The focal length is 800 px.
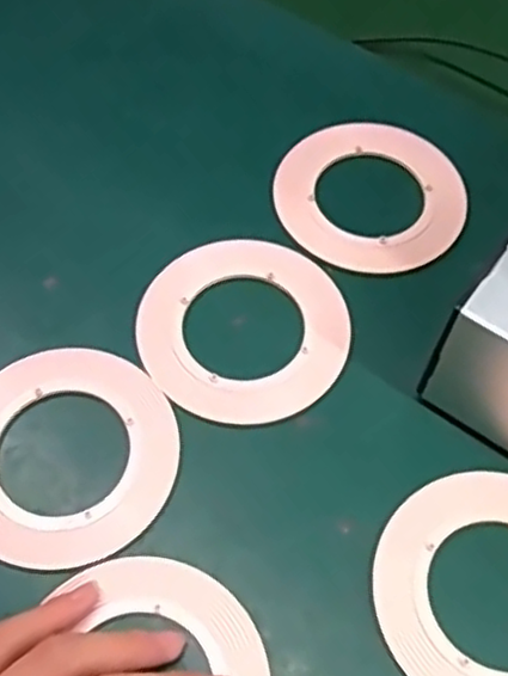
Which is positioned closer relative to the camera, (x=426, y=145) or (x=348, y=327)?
(x=348, y=327)

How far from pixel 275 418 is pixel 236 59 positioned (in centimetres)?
38.8

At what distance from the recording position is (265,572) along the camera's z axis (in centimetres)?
34.1

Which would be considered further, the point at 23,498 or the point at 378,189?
the point at 378,189

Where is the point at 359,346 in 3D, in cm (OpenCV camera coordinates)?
(5.1, 0.4, 38.7)

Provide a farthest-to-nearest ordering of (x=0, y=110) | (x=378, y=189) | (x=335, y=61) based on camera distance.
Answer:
(x=335, y=61) > (x=0, y=110) > (x=378, y=189)

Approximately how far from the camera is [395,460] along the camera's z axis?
36.1cm

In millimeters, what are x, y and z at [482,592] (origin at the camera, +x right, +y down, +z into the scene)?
(93, 104, 331)

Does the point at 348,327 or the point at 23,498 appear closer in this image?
the point at 23,498

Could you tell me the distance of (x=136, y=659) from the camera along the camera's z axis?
0.984 ft

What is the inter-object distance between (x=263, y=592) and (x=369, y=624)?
45 millimetres

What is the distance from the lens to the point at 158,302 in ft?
1.30

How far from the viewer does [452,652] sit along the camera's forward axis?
0.32m

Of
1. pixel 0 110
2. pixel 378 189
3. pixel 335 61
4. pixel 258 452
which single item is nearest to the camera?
pixel 258 452

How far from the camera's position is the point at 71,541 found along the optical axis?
339 mm

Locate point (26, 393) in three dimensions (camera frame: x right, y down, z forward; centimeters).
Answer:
(-10.6, 2.6, 37.1)

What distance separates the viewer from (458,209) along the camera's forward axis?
432mm

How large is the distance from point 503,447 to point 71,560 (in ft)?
0.65

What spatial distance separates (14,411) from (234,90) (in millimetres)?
395

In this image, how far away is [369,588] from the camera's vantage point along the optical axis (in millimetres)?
334

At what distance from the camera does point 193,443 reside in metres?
0.36

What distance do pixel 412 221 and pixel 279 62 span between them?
0.29 metres

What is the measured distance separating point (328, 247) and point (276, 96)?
29.9cm
